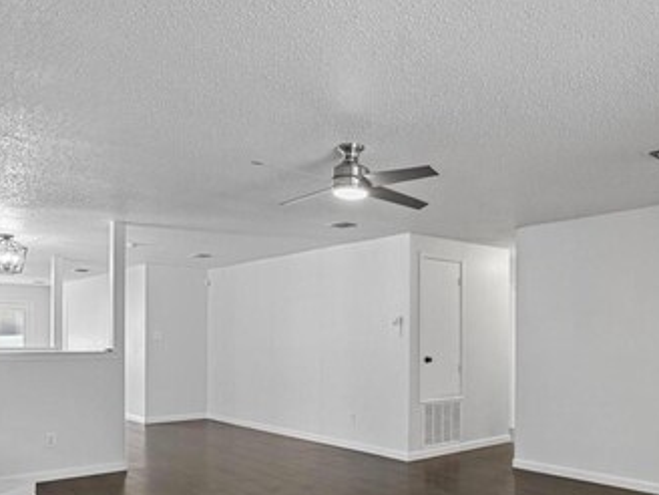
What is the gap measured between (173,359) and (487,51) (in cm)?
853

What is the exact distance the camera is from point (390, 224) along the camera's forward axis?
6.59 metres

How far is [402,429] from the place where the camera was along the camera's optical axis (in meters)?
6.90

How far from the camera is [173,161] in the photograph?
14.1 ft

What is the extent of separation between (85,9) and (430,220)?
4.40 meters

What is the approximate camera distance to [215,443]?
7.92 meters

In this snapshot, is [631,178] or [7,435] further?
[7,435]

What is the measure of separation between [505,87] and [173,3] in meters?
1.48

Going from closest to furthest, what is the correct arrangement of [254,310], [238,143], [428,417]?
[238,143] < [428,417] < [254,310]

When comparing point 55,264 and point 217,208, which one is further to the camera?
point 55,264

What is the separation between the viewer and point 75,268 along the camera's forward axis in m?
10.9

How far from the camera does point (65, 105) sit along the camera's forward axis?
328 centimetres

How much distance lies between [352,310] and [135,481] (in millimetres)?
3187

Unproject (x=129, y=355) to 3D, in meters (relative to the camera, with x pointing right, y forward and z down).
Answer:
(-3.20, 10.26, 1.76)

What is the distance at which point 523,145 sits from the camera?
3803mm

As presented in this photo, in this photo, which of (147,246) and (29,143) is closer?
(29,143)

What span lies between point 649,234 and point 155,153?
4.22 meters

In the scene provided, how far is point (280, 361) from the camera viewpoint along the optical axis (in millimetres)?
8890

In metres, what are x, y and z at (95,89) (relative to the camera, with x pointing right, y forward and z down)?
(-1.07, 3.06, -0.71)

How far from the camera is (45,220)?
6.53 metres

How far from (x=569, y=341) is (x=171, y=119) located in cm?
441

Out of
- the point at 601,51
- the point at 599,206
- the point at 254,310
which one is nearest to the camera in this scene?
the point at 601,51

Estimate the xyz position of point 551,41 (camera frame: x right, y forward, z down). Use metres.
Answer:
(0.86, 2.48, -0.79)
